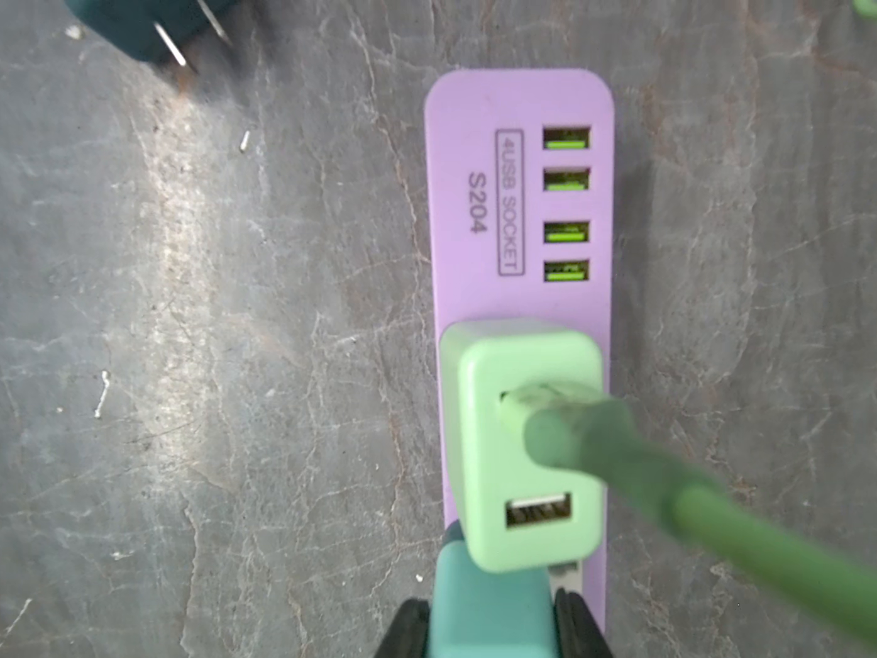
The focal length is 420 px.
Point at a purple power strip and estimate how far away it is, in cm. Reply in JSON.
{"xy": [486, 196], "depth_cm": 10.9}
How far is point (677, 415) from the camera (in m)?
0.15
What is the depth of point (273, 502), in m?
0.15
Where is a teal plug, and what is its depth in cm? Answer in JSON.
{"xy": [490, 652], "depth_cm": 7.4}
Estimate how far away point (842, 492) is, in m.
0.17
